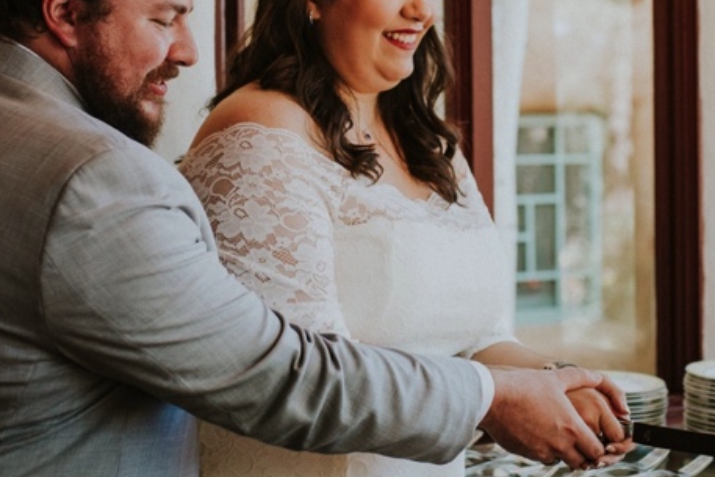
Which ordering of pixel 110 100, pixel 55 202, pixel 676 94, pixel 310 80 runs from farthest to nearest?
pixel 676 94 > pixel 310 80 > pixel 110 100 > pixel 55 202

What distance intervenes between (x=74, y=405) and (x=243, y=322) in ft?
0.71

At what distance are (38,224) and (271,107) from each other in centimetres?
54

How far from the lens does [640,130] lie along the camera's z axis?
10.5ft

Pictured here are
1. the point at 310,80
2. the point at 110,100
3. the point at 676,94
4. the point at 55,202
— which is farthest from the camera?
the point at 676,94

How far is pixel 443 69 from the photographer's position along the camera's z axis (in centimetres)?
211

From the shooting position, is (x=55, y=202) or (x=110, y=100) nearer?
(x=55, y=202)

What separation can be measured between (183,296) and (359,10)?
0.69 m

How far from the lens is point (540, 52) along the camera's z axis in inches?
136

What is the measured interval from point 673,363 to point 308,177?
1254 millimetres

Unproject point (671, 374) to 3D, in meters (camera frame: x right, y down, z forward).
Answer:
(0.66, 0.29, 2.69)

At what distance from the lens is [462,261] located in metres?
1.86

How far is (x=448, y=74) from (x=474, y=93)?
1.79ft

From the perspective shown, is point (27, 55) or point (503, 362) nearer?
point (27, 55)

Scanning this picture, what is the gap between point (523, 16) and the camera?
3.35 m

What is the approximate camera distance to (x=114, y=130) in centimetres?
146

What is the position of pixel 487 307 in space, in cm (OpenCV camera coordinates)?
(20, 10, 192)

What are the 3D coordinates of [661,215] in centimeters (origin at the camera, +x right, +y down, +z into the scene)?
(64, -5, 268)

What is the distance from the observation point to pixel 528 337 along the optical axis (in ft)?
11.6

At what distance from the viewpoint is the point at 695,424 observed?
7.26 ft

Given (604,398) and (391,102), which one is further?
(391,102)

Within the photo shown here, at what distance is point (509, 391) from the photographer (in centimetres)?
167

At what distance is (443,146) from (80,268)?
84cm
